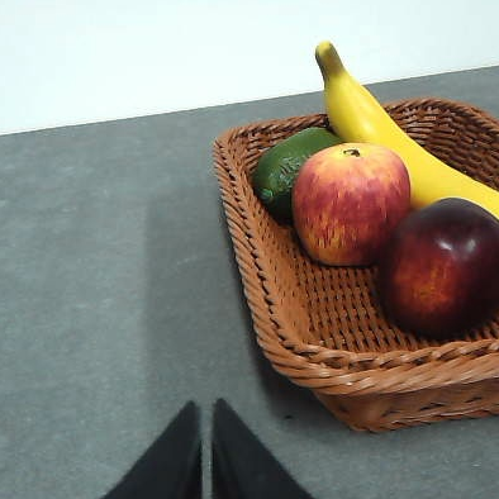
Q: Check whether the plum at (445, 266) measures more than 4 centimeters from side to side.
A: yes
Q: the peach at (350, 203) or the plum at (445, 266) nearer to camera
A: the plum
